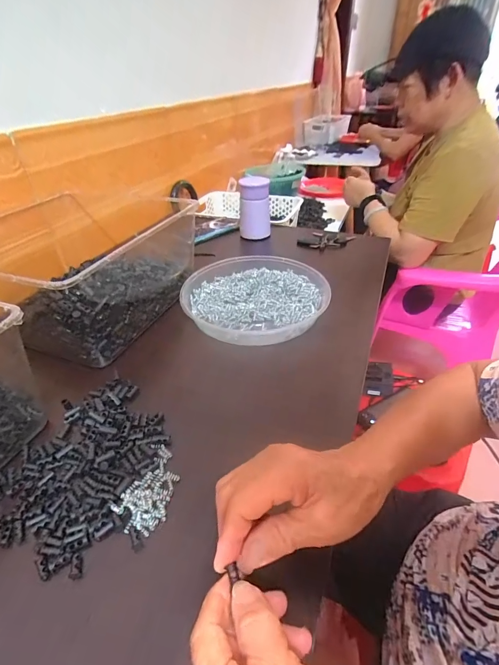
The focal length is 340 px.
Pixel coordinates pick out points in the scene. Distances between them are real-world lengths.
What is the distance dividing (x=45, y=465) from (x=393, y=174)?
1973 millimetres

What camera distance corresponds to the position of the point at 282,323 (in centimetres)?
51.1

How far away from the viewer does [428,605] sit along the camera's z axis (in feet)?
0.939

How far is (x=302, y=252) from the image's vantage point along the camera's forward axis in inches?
30.13

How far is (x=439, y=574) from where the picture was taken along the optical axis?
300 millimetres

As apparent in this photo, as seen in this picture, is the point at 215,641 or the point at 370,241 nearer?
the point at 215,641

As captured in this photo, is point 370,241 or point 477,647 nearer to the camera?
point 477,647

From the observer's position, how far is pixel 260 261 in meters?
0.631

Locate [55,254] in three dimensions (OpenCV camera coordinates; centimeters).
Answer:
(-38.9, -15.5, 67.3)

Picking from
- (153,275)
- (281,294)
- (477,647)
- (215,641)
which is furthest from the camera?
(281,294)

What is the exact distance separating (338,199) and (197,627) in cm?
142.6

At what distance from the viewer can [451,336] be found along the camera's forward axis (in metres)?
1.065

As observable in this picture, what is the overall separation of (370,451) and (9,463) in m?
0.352

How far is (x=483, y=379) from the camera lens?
12.36 inches

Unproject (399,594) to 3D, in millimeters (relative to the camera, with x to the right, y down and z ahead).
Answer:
(146, 255, 326)

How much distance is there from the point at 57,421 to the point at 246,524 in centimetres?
28.0

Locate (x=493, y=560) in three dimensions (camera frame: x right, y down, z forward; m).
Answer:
(0.208, 0.194, 0.286)

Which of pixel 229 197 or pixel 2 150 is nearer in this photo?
pixel 2 150

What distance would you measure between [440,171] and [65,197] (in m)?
0.840

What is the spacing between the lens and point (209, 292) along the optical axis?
0.582m

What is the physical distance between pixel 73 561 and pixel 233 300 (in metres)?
0.402

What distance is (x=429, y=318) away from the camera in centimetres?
102.0

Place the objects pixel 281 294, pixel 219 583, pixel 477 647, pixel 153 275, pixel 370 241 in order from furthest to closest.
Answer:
pixel 370 241
pixel 281 294
pixel 153 275
pixel 477 647
pixel 219 583
